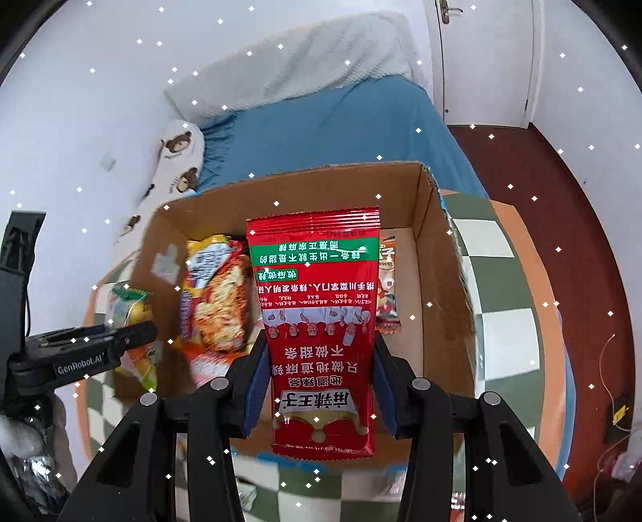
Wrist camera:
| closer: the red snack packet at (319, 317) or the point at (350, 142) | The red snack packet at (319, 317) |
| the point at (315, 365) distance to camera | 10.1 cm |
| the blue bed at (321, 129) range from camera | 97.8 cm |
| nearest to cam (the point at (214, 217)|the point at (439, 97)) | The point at (214, 217) |
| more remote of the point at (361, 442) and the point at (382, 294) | The point at (382, 294) |
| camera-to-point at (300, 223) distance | 9.3 cm |
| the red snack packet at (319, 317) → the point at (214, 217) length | 25.0 cm |
